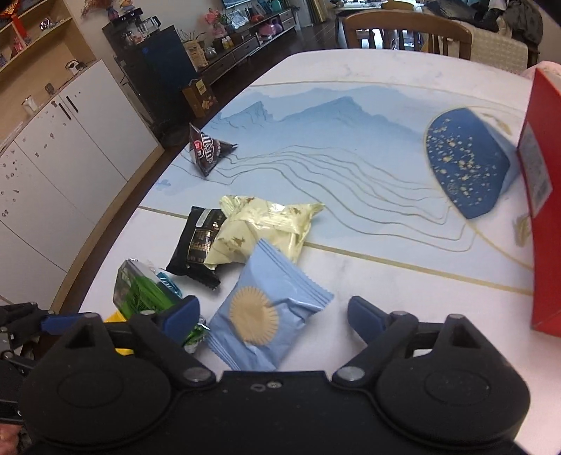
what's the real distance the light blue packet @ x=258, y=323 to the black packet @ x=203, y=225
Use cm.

approximately 10 centimetres

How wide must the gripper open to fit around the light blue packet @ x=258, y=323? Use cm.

approximately 5 centimetres

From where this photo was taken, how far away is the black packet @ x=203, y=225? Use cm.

approximately 20 centimetres

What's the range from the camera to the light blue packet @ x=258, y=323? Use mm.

approximately 143 millimetres

